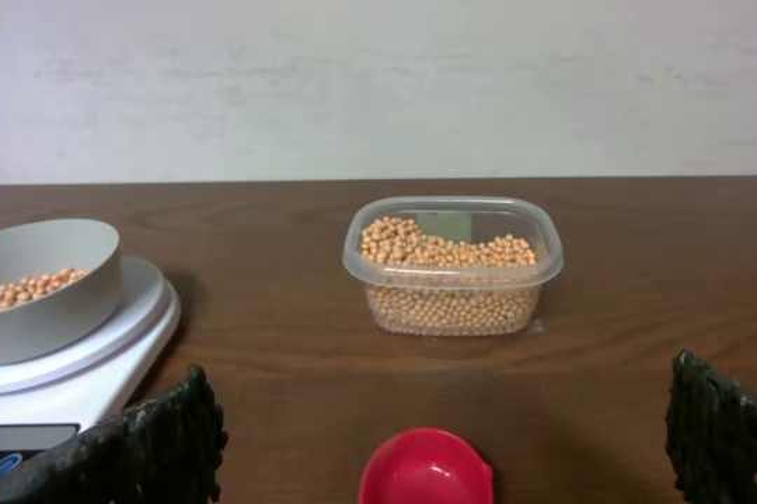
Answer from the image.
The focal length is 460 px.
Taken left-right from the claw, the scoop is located 0.4 cm left.
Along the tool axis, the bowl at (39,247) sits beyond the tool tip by 23.1 cm.
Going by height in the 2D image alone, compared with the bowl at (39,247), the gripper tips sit lower.
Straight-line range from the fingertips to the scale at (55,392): 30.2 cm.
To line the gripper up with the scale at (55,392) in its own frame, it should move 23.5 cm left and 12.5 cm down.
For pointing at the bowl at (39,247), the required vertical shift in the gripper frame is down.
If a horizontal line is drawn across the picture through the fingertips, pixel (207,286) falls above it.
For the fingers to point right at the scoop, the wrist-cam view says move down.
